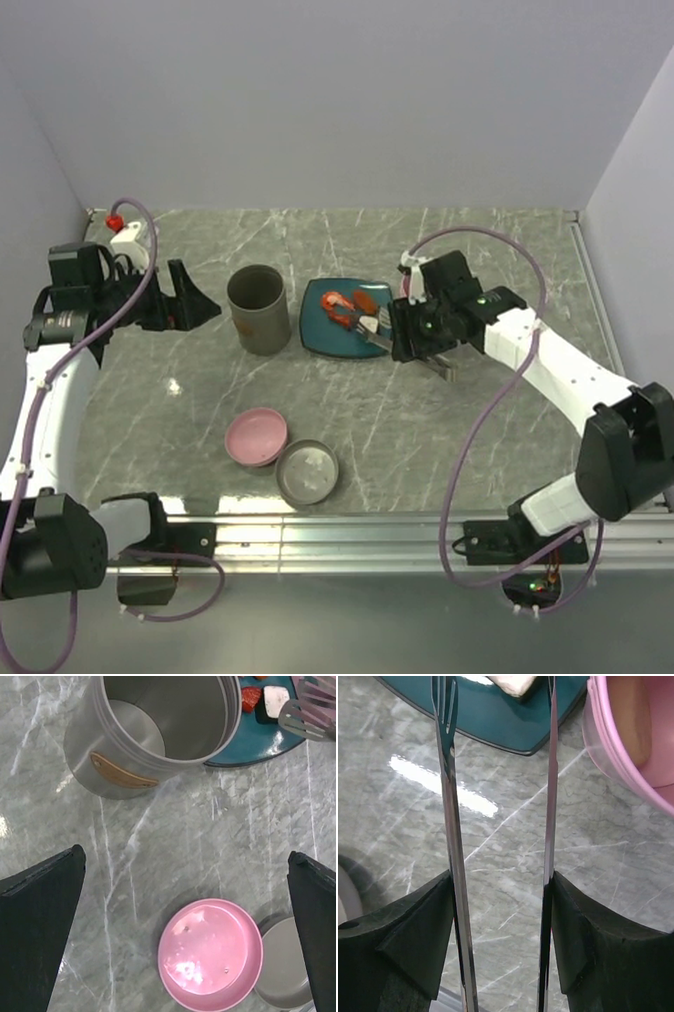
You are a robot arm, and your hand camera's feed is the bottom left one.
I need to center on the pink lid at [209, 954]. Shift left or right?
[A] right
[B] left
[A]
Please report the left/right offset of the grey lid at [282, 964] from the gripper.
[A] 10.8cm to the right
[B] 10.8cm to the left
[A]
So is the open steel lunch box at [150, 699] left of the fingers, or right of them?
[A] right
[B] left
[B]
